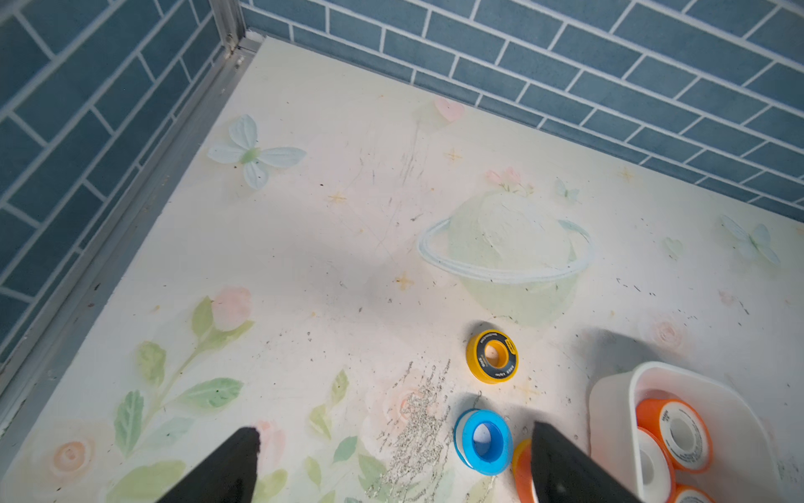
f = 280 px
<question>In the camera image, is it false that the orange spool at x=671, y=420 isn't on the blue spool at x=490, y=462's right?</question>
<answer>Yes</answer>
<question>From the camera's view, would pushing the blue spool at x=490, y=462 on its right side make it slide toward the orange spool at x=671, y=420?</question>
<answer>No</answer>
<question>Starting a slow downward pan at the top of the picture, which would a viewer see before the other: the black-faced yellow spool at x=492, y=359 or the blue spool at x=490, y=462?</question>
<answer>The black-faced yellow spool</answer>
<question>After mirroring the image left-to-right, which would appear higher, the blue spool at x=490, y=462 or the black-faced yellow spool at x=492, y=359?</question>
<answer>The black-faced yellow spool</answer>
